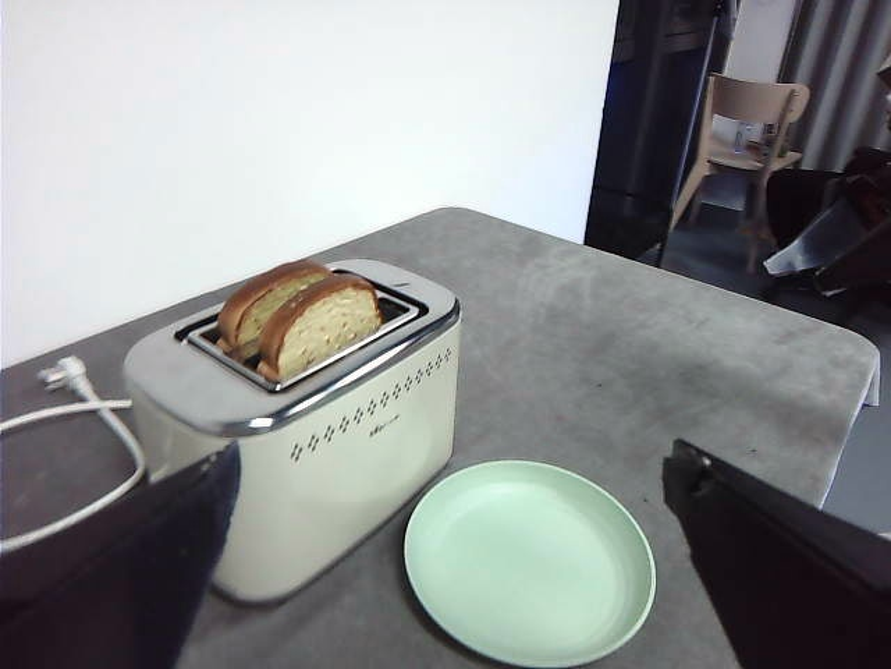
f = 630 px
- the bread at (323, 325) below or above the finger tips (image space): above
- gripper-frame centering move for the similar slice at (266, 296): 14 centimeters left, 6 centimeters down
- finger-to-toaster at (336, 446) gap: 33 centimeters
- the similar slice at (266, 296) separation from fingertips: 35 centimeters
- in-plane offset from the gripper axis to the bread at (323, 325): 9 centimeters left, 8 centimeters down
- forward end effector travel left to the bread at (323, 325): 30 centimeters
